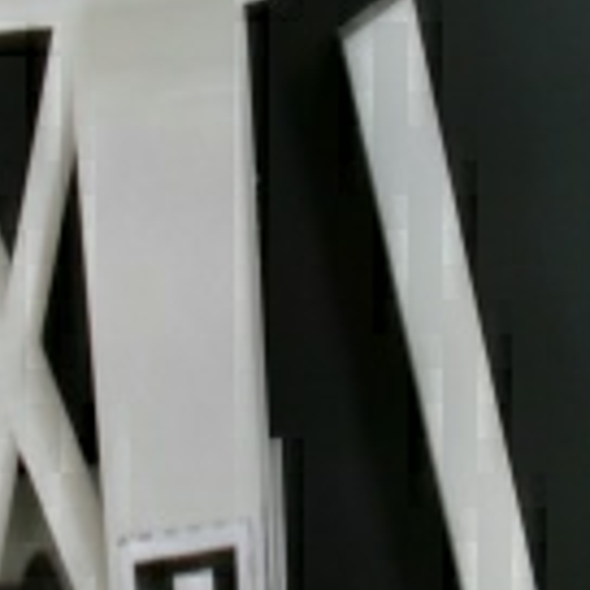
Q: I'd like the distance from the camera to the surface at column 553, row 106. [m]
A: Around 0.222 metres.
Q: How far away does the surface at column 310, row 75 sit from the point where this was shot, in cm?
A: Roughly 21.9 centimetres.
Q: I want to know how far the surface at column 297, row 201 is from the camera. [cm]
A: Around 22.5 centimetres.
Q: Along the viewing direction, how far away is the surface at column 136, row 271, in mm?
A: Approximately 126 millimetres.
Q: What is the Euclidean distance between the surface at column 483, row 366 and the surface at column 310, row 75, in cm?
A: They're about 7.5 centimetres apart.
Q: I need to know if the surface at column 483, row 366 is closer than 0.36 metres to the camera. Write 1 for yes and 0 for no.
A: 1
